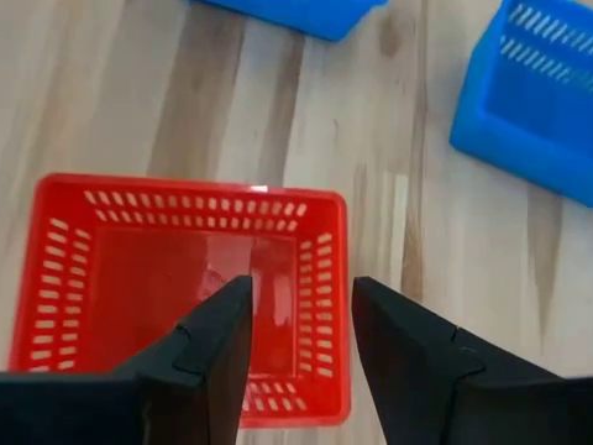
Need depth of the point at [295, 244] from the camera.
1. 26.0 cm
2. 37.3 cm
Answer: 1
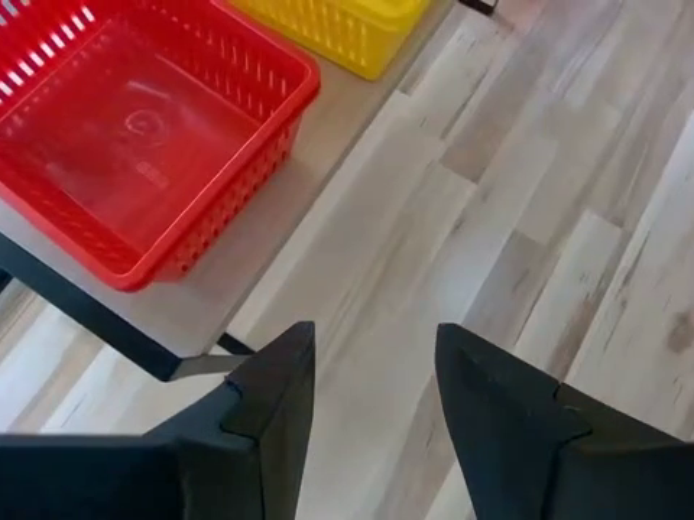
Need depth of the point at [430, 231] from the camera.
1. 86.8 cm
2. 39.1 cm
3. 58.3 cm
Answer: 2
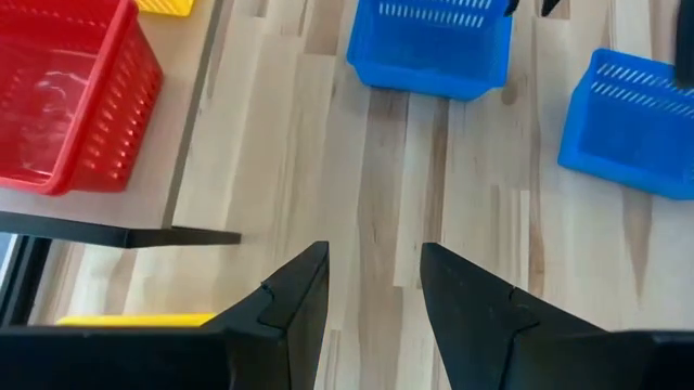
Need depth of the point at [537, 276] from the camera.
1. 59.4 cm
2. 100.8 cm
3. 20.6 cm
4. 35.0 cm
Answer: 4
